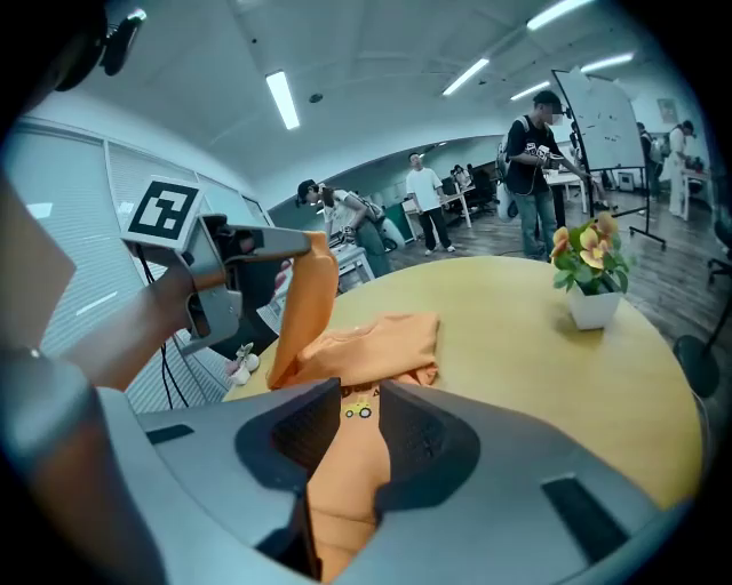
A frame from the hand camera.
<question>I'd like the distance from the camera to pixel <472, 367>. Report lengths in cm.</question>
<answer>21.5 cm.</answer>
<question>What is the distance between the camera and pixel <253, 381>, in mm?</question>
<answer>448 mm.</answer>
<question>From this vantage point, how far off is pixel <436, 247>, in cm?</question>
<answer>288.8 cm.</answer>
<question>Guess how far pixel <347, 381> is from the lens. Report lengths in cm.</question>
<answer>26.9 cm.</answer>
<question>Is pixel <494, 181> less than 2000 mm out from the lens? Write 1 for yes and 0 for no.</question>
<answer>0</answer>
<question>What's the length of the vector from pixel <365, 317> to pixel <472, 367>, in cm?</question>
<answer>31.7 cm.</answer>
